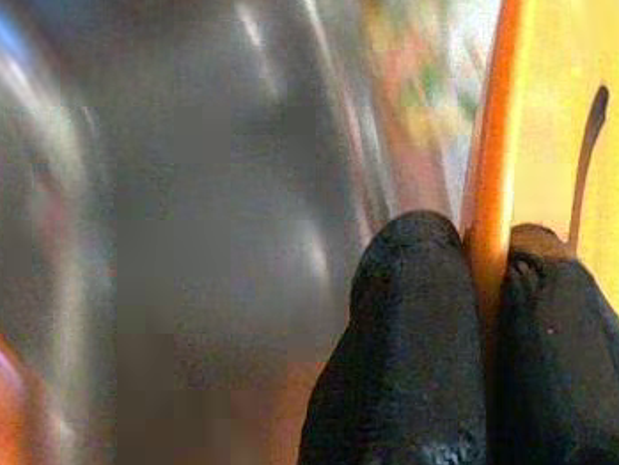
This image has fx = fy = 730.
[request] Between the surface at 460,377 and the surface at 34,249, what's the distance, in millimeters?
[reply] 306 millimeters
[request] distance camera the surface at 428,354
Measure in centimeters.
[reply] 6.7 centimeters
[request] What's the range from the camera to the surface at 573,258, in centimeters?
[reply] 7.9 centimeters
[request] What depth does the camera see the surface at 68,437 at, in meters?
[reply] 0.323 meters
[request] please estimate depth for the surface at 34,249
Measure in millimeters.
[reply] 340 millimeters
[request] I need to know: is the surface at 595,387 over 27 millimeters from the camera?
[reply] yes
